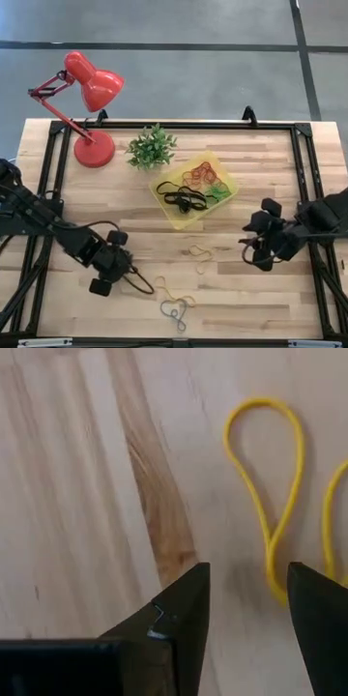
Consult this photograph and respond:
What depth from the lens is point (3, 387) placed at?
127 millimetres

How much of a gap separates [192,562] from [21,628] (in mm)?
70

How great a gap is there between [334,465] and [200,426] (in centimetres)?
5.3

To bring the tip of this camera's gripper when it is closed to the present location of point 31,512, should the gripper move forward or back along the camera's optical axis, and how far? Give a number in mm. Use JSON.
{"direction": "forward", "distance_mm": 21}

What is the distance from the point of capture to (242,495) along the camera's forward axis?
116 mm

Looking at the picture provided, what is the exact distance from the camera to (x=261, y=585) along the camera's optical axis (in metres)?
0.117

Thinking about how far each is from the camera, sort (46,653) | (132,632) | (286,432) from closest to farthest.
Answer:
(46,653)
(132,632)
(286,432)

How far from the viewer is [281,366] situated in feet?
0.369

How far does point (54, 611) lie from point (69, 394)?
8.2cm

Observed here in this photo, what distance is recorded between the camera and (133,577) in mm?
123

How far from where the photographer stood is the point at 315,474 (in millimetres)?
112

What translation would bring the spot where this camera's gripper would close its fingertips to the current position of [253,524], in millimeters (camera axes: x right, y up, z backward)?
(2, 19, -10)

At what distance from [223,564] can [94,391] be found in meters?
0.081

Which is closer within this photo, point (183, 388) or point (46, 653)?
point (46, 653)

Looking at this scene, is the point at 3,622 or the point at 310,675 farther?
the point at 3,622

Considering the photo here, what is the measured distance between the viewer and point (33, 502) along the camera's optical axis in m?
0.127

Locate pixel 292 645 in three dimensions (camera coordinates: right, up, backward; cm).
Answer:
(4.6, -4.8, -11.6)

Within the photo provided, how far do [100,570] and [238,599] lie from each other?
54 millimetres

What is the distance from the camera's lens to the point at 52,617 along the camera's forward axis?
128 mm

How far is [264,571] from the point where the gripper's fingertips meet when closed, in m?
0.012

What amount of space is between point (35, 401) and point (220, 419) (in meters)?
0.069

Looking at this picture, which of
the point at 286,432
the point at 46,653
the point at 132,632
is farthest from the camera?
the point at 286,432

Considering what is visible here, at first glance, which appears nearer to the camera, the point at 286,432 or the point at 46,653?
the point at 46,653

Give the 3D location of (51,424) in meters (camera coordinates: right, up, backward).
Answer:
(-0.045, 0.036, -0.125)

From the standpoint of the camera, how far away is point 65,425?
0.124 meters

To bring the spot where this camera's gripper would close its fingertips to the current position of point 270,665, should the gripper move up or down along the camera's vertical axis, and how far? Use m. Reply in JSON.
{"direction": "down", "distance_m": 0.036}

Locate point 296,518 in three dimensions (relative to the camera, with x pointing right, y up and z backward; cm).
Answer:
(4.6, 0.1, -11.4)
